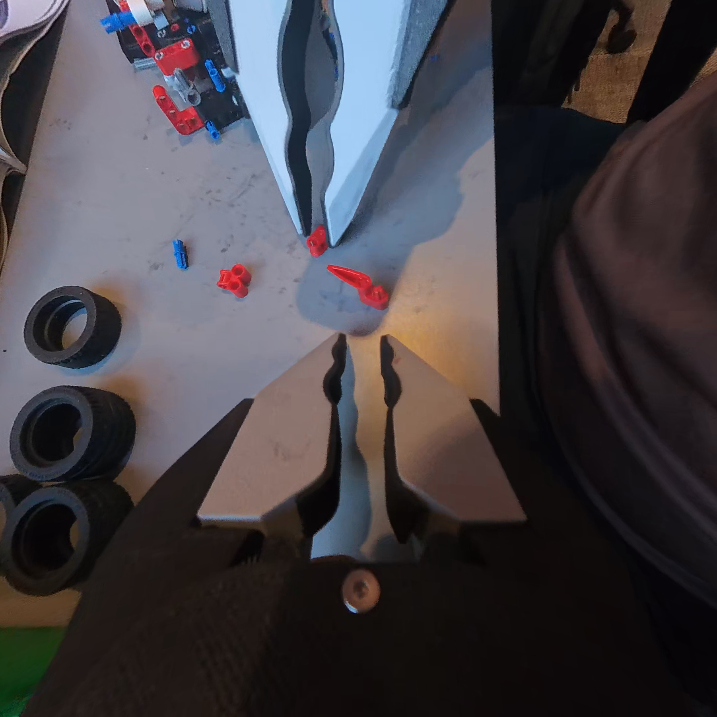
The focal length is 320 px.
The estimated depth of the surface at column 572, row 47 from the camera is 64.7 cm.
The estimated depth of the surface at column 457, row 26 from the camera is 19.6 cm.
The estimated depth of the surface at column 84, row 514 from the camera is 13.4 cm.
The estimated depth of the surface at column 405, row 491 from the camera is 6.9 cm.
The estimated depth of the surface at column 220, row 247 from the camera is 18.3 cm.
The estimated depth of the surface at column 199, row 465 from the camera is 7.5 cm.
